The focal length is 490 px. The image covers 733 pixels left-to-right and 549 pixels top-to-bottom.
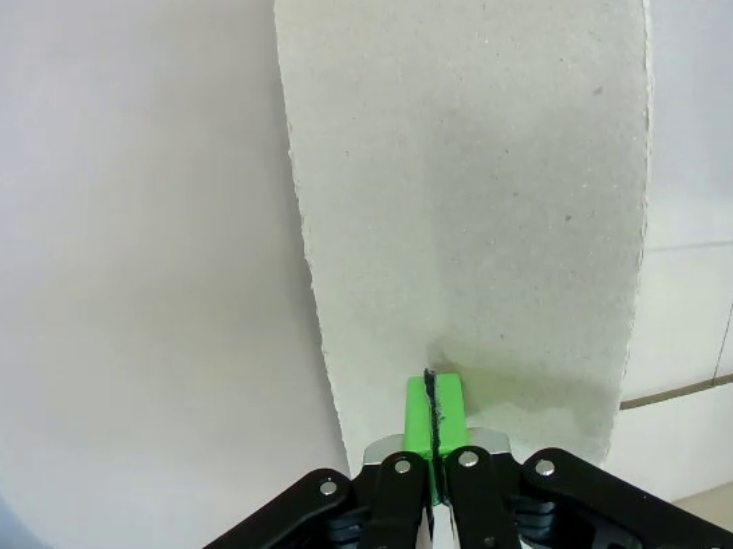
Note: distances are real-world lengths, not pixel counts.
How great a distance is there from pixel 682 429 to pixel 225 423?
0.28m

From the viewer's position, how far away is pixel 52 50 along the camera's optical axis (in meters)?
0.18

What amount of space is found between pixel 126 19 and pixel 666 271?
0.28 m

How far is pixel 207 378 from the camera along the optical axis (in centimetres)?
25.3

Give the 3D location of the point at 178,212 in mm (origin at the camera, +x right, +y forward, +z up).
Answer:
(-88, 213, 29)

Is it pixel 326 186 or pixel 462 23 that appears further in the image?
pixel 326 186

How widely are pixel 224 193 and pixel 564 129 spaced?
15.3 centimetres

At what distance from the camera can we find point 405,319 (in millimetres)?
150

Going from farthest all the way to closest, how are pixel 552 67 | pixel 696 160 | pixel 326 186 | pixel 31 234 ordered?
pixel 31 234 → pixel 696 160 → pixel 326 186 → pixel 552 67

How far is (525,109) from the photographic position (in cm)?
10.4

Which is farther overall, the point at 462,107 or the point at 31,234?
the point at 31,234

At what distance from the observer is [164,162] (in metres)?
0.20

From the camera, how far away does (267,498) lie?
29.4 centimetres

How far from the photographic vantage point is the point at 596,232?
0.10 metres

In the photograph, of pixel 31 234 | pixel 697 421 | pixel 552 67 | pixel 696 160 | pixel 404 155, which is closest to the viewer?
pixel 552 67

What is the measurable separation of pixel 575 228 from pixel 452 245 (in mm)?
35

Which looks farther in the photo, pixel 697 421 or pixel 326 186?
pixel 697 421

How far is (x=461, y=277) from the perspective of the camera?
0.13 meters

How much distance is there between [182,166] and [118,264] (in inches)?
2.61

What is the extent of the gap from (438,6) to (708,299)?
0.21m

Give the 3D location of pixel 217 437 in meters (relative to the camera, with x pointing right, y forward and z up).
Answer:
(-0.090, 0.272, -0.098)

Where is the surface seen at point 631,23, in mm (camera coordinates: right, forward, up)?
(55, 81, 53)

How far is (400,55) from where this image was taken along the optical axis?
0.387ft
